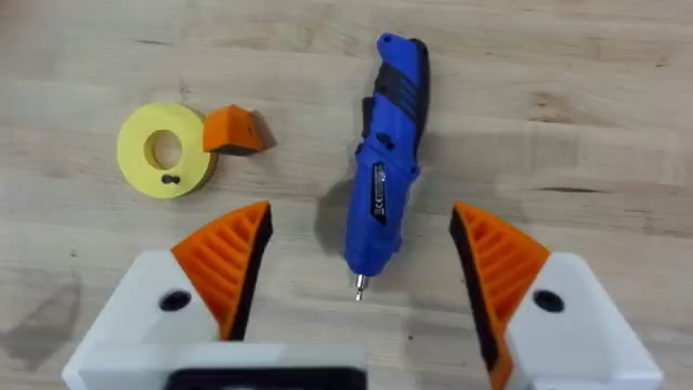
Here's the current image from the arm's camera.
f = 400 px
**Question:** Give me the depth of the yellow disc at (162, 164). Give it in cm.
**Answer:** 37.8 cm

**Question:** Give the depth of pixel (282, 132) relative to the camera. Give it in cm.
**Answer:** 37.1 cm

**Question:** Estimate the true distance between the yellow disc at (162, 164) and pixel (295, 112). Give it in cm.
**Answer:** 13.6 cm

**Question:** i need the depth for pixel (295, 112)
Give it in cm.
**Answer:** 37.0 cm

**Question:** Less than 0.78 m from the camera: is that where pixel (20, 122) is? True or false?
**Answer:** True

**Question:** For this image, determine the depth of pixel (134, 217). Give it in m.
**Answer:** 0.384 m

